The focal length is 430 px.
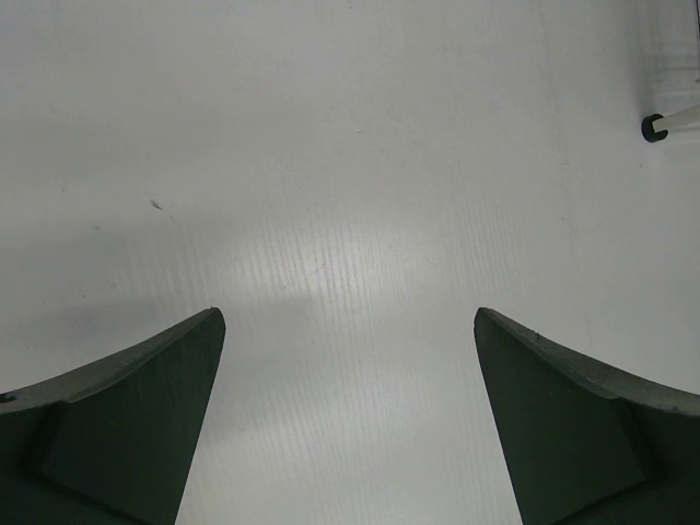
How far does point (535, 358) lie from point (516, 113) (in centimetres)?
27.5

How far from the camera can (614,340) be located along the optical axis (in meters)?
0.351

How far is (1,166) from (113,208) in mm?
56

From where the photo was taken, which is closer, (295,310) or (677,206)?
(295,310)

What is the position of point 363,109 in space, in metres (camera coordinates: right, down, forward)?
(0.007, -0.106, 0.284)

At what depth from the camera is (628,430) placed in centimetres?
6.7

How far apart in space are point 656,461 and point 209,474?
0.250 metres

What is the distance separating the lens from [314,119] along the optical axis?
0.274 m

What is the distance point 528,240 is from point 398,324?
0.405ft

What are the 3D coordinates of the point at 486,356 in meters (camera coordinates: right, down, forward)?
(0.043, 0.028, 0.138)

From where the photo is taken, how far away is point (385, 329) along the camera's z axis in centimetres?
28.8

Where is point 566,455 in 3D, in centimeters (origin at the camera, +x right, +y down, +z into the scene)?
(4.4, 3.8, 8.7)

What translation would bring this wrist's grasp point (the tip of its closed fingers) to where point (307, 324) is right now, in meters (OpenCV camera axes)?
(-0.027, 0.018, 0.122)

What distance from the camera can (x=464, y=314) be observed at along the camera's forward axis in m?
0.307

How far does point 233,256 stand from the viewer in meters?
0.258

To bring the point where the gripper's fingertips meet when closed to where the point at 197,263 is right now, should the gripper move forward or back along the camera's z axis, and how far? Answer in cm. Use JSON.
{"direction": "forward", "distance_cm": 10.2}

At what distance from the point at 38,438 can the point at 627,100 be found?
0.440 m

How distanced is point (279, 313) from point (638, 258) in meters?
0.305

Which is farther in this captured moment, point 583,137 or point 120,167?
point 583,137

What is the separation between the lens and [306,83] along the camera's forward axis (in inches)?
10.74

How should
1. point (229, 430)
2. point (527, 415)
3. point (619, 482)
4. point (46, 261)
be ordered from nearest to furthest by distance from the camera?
point (619, 482) → point (527, 415) → point (46, 261) → point (229, 430)

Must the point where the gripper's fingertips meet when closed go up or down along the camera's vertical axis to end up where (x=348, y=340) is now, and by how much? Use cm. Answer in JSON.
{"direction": "down", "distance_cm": 2.9}

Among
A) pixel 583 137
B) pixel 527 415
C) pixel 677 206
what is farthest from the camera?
pixel 677 206

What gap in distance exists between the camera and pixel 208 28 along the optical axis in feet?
0.837

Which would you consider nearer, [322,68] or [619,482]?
[619,482]

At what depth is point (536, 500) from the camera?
10.1 centimetres

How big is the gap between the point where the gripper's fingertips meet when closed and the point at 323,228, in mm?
134
